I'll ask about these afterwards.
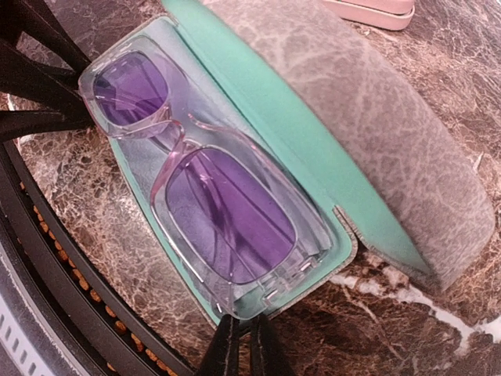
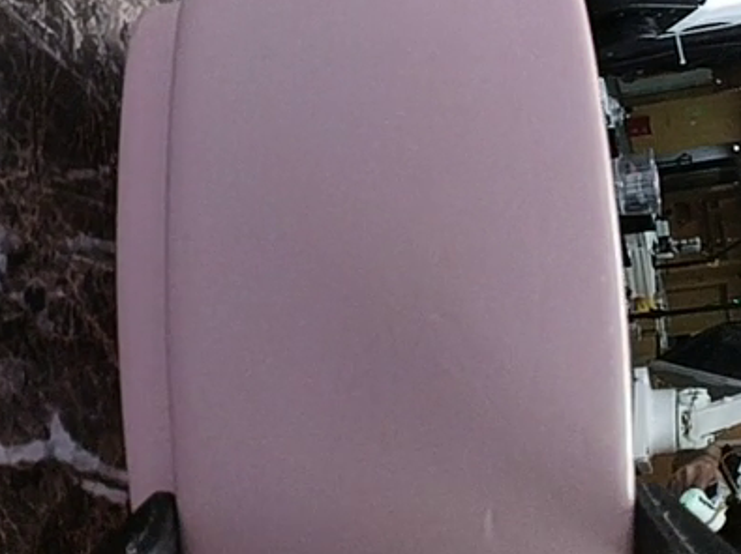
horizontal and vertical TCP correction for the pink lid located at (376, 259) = Left: 5 mm and up: 41 mm.
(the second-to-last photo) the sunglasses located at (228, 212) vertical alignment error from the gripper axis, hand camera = Up: 41 mm.
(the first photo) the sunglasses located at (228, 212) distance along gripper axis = 16 mm.
